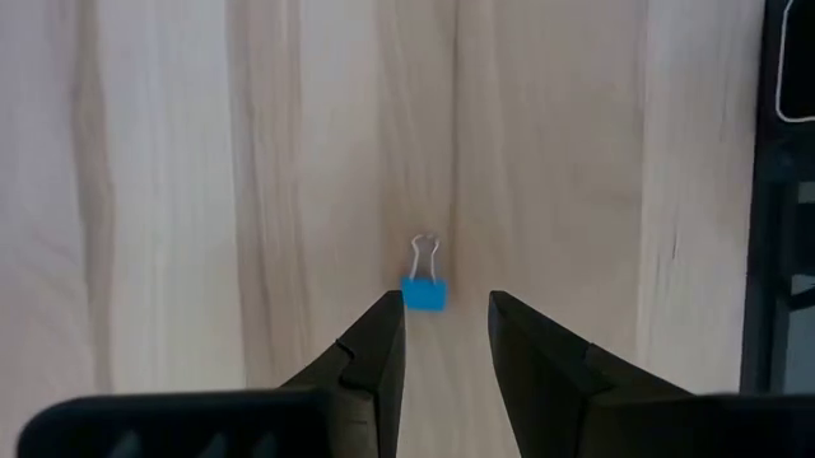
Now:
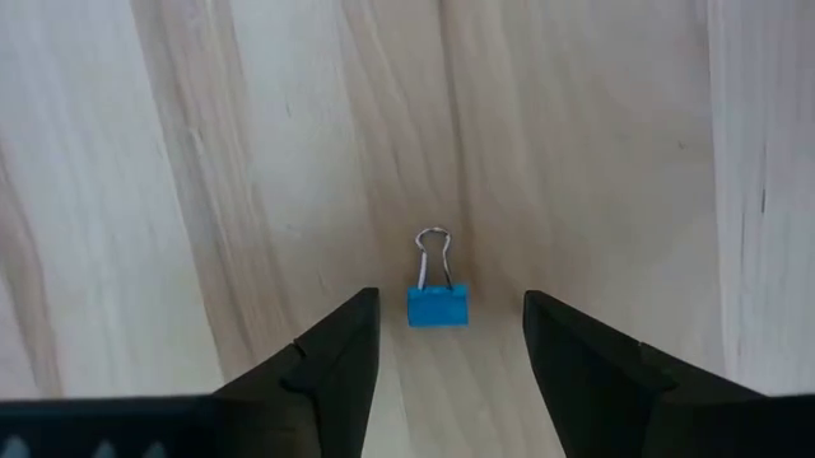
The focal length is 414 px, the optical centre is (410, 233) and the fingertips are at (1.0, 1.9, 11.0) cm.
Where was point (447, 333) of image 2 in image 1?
[426, 317]
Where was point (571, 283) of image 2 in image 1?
[525, 284]
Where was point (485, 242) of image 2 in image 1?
[464, 250]
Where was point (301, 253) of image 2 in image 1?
[325, 247]
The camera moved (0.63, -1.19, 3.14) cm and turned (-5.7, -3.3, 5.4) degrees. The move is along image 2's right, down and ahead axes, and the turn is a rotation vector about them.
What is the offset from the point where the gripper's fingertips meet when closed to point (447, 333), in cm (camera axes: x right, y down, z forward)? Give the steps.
Same point in image 1: (426, 317)
Lens distortion: small
Corrected for the turn = (426, 317) rotated by (5.7, 3.3, -5.4) degrees = (455, 272)
Parallax in y = 272 - 333 = -61 px
Pixels from centre = 272 - 233 = 39 px
Depth = (focal length * move down - pixels from centre * move ahead) / parallax = (414 * (-1.19) - 39 * 3.14) / (-61) = (-492.66 - 122.46) / (-61) = -615.12 / (-61) = 10.1 cm
Right of the camera = (x - centre x) * depth / focal length = (447 - 410) * 10.1 / 414 = 0.9 cm
Down from the camera = (y - centre y) * depth / focal length = (333 - 233) * 10.1 / 414 = 2.4 cm
From the fingertips = (right, down, depth) - fingertips = (0.9, 2.4, 10.1) - (1.0, 1.9, 11.0) = (-0.1, 0.5, -0.9) cm
Is that point where the fingertips would close? yes
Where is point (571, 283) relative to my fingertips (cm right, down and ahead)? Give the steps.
Same point in image 1: (525, 284)
Lens distortion: small
Corrected for the turn = (525, 284) rotated by (5.7, 3.3, -5.4) degrees = (553, 231)
Parallax in y = 231 - 283 = -52 px
Pixels from centre = 231 - 233 = -2 px
Depth = (focal length * move down - pixels from centre * move ahead) / parallax = (414 * (-1.19) - (-2) * 3.14) / (-52) = (-492.66 - (-6.28)) / (-52) = -486.38 / (-52) = 9.4 cm
Right of the camera = (x - centre x) * depth / focal length = (571 - 410) * 9.4 / 414 = 3.7 cm
Down from the camera = (y - centre y) * depth / focal length = (283 - 233) * 9.4 / 414 = 1.1 cm
From the fingertips = (right, down, depth) - fingertips = (3.7, 1.1, 9.4) - (1.0, 1.9, 11.0) = (2.7, -0.8, -1.6) cm
Is that point where the fingertips would close? maybe
